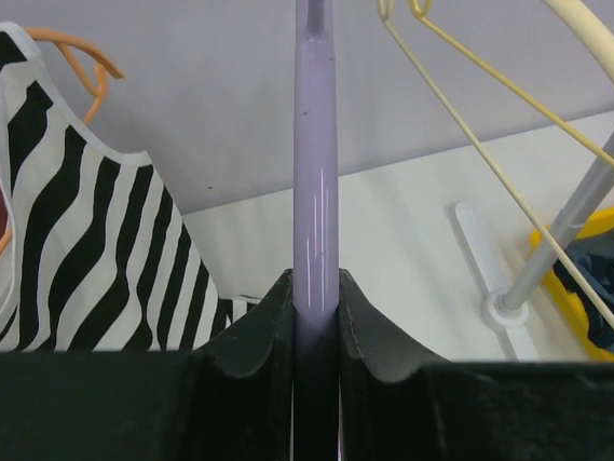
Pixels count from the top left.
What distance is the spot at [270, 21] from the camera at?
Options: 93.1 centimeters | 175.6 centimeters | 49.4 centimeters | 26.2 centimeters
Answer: 49.4 centimeters
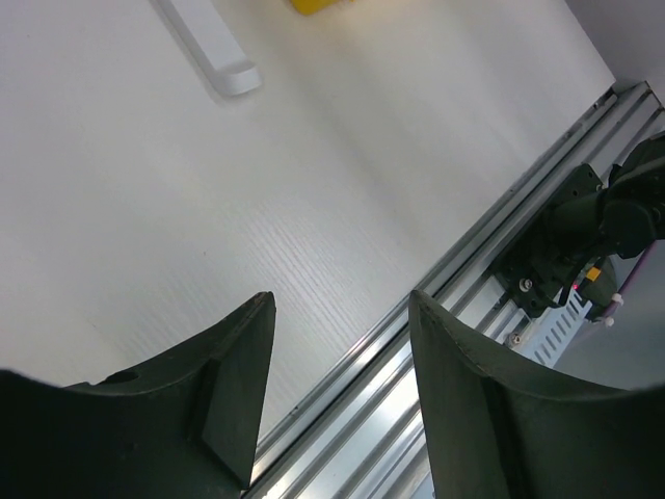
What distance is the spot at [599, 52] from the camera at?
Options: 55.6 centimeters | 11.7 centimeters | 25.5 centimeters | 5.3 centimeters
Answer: 55.6 centimeters
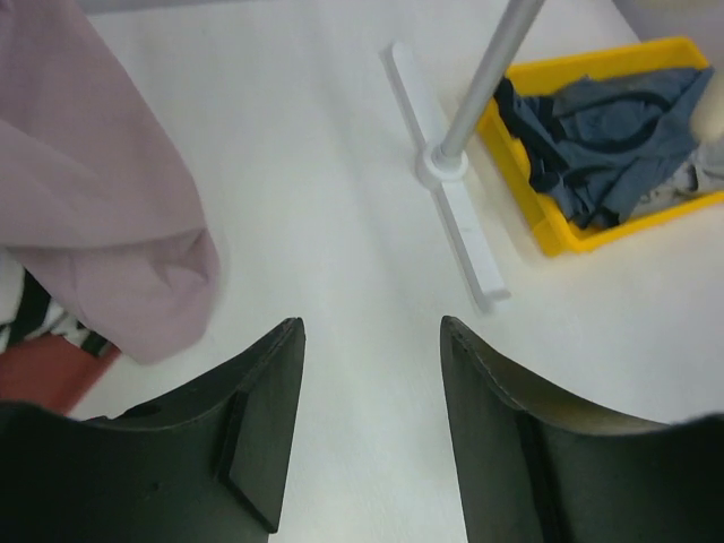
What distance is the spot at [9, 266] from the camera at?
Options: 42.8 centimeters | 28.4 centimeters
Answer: 28.4 centimeters
